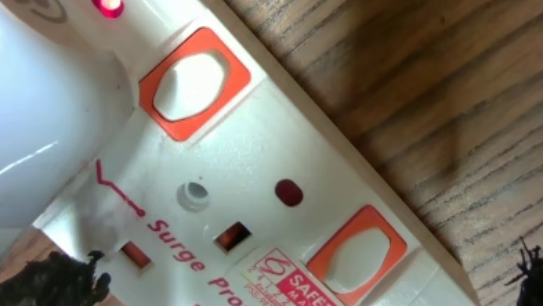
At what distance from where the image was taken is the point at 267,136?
9.9cm

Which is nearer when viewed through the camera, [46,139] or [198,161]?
[46,139]

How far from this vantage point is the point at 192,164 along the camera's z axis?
101mm

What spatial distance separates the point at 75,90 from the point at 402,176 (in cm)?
8.5

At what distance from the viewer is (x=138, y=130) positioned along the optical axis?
0.323ft

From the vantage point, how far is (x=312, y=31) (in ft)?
0.362

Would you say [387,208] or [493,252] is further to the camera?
[493,252]

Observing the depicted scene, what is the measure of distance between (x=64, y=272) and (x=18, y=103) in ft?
0.127

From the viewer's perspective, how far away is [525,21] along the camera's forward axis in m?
0.102

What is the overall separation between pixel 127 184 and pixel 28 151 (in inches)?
1.42

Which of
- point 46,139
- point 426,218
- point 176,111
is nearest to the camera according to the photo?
point 46,139

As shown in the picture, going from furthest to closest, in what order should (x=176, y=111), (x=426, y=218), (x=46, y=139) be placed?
(x=426, y=218)
(x=176, y=111)
(x=46, y=139)

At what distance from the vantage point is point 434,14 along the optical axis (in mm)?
105

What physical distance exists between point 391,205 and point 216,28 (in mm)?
58

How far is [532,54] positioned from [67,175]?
0.106 m

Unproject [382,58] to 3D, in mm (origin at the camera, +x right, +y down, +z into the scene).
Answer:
(28, -24, 110)

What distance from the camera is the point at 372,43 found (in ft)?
0.359

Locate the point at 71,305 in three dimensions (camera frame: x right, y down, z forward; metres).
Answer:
(-0.039, 0.029, 0.093)

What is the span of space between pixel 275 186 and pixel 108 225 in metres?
0.040

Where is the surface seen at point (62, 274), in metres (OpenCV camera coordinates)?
(-0.039, 0.023, 0.090)

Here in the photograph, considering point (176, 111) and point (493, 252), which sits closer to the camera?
point (176, 111)

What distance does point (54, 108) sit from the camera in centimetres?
6.8

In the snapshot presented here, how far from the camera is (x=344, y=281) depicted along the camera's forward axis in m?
0.106
